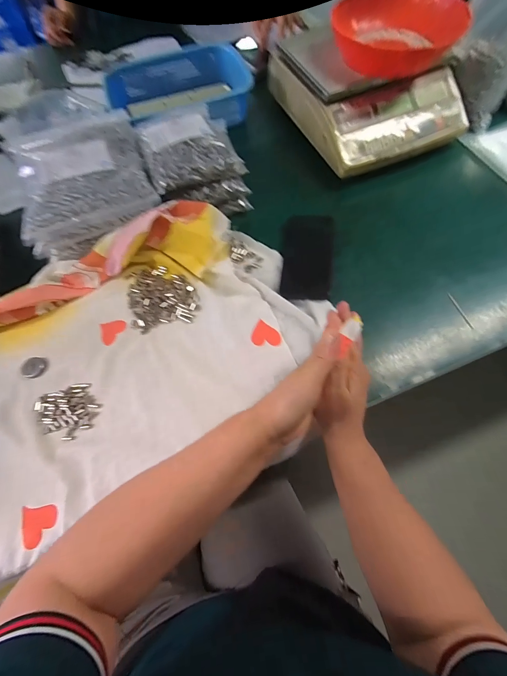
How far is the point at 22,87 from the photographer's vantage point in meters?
0.719

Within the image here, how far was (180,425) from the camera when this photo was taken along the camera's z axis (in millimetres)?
372

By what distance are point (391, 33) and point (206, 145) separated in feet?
1.265

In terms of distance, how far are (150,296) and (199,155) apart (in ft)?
0.749

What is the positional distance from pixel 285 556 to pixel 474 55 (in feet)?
2.903

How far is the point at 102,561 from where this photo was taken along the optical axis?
199 mm

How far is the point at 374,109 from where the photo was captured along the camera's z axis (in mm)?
505

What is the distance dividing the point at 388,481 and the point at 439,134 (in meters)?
0.588

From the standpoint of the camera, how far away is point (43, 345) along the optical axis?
0.433 meters

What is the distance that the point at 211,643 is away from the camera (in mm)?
272

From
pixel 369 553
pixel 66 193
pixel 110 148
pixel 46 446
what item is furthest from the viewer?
pixel 110 148

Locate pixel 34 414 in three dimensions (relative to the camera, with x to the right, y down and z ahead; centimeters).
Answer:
(-28.9, 10.2, 38.6)

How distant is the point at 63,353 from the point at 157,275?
181 millimetres

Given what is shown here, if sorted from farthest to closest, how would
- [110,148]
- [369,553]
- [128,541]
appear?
[110,148]
[369,553]
[128,541]

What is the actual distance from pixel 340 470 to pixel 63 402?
0.359 meters

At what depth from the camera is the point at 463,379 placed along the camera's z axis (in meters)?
1.416

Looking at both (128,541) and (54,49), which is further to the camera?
(54,49)

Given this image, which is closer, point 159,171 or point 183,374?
point 183,374

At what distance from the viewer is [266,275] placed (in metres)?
0.462

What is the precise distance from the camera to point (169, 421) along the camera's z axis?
0.374 meters

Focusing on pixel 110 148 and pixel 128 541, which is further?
pixel 110 148

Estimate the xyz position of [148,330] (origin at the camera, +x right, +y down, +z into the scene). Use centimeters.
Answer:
(-15.5, -1.1, 43.2)

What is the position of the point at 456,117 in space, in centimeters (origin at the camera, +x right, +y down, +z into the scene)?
(35.9, -39.1, 52.0)
